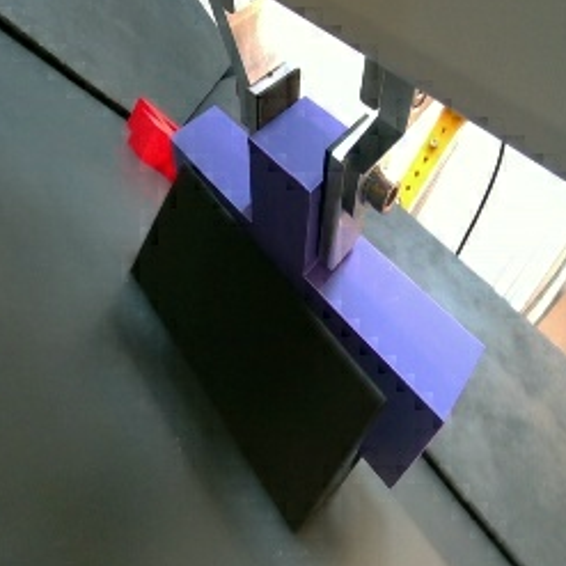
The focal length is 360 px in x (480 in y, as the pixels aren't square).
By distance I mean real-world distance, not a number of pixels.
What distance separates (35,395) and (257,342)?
74 millimetres

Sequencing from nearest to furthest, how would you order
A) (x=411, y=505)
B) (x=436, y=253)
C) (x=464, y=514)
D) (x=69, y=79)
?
(x=411, y=505) → (x=464, y=514) → (x=69, y=79) → (x=436, y=253)

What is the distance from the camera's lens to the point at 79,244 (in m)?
0.160

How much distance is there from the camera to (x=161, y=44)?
479mm

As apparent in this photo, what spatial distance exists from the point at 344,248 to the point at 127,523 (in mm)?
98

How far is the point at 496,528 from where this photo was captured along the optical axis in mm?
291

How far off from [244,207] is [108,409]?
83 mm

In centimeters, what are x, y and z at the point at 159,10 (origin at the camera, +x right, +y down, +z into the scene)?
(-16.6, -27.5, 47.7)

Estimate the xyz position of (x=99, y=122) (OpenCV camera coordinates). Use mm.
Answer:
(-174, -114, 336)

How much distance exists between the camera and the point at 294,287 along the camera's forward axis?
0.143 meters

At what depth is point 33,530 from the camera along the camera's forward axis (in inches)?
2.80

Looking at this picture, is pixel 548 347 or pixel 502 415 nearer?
pixel 502 415

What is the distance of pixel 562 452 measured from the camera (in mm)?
330

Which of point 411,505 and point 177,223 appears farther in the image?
point 411,505

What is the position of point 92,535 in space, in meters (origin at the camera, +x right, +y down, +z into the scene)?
(-0.042, 0.042, 0.079)

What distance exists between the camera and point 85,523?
0.079 meters

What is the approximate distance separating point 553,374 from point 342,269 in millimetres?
354

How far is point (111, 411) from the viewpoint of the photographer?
10.7cm

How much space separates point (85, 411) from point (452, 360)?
0.394 feet

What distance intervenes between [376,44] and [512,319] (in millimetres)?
418

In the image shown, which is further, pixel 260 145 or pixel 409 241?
pixel 409 241

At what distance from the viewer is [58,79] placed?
0.340m

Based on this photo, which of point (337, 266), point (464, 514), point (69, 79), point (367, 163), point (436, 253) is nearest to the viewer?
point (367, 163)
